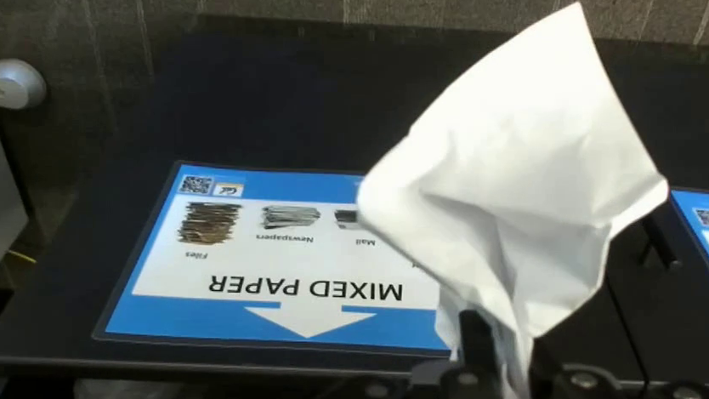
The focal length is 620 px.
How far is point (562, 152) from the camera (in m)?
0.14
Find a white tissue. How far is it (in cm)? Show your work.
Pixel: (516, 179)
Edge pixels: (442, 286), (644, 149)
Apparent size = √((644 − 442)² + (286 − 149)²) = 244 px
Real size ≈ 5.6 cm
Depth = focal length × real size ÷ apparent size = 620 × 5.6 ÷ 244 = 14.2 cm
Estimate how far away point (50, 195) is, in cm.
116.0
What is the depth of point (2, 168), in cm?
109.1
